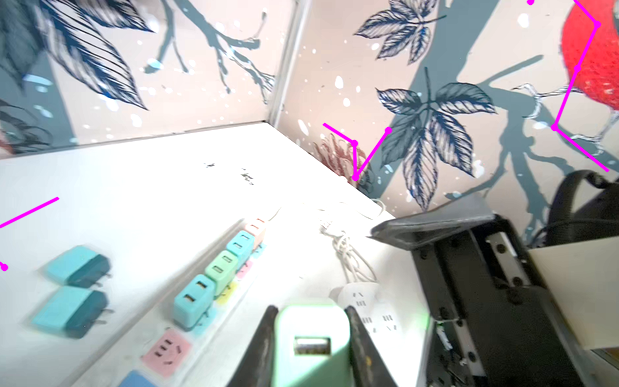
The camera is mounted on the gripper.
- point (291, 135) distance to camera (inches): 34.6
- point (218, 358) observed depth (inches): 11.0
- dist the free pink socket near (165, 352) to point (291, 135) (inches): 29.3
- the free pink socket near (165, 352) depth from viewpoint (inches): 9.5
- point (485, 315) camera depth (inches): 5.7
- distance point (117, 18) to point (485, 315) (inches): 26.7
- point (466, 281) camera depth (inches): 6.3
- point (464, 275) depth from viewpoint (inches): 6.3
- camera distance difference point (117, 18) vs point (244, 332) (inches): 4.4
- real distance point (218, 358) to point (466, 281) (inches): 11.3
